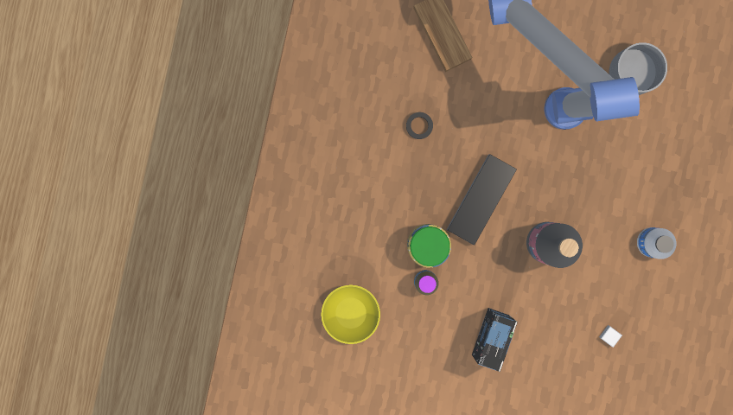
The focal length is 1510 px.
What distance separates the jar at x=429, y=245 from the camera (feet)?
The jar at x=429, y=245 sits about 8.7 feet away.
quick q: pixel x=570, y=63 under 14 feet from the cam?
Yep
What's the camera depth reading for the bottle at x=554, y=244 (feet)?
About 8.3 feet.
